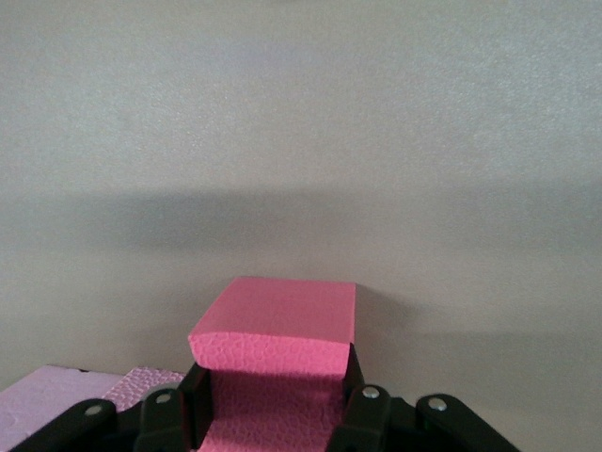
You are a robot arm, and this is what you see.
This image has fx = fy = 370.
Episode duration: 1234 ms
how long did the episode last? The episode lasted 1234 ms.
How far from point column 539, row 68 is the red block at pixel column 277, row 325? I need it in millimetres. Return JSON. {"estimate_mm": 147}
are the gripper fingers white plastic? No, they're black
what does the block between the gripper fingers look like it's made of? Foam, by the look of it
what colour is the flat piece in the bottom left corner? Pale purple / lilac
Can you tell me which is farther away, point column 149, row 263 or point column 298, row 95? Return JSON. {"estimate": "point column 149, row 263"}
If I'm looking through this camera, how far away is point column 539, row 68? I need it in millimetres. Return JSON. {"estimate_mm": 148}
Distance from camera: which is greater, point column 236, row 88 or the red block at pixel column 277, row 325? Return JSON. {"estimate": "point column 236, row 88"}
